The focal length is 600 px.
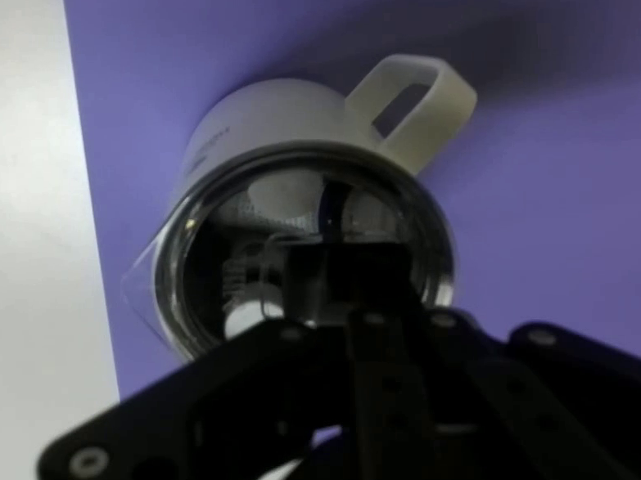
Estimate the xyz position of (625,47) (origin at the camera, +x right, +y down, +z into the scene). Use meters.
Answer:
(0.122, -0.078, 0.254)

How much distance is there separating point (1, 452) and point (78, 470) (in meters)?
0.274

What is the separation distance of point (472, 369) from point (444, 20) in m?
0.174

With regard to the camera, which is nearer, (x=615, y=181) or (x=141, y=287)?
(x=141, y=287)

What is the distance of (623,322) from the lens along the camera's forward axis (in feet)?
1.024

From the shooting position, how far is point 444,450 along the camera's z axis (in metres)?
0.092

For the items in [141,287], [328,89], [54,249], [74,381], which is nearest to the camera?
[141,287]

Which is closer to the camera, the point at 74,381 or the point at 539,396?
the point at 539,396

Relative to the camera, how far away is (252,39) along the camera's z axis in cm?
23.3

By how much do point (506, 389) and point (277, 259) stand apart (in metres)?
0.085

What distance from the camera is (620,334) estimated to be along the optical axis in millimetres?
315

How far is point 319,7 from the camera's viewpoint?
23.1 centimetres

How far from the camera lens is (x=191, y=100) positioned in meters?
0.240

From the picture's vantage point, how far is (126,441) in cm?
8.8

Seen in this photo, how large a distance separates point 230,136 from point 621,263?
213 mm

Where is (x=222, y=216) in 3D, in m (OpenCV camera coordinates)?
(-0.028, -0.007, 0.165)

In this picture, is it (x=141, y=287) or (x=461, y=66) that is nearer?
(x=141, y=287)

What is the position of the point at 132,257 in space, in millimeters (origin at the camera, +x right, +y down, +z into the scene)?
(-85, 8, 266)

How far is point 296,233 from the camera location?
17.4 cm

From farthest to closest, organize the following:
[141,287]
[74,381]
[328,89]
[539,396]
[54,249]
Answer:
[74,381] > [54,249] > [328,89] > [141,287] > [539,396]

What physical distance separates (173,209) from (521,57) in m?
0.166

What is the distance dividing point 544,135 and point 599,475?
0.686ft

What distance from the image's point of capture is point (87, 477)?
0.265 feet
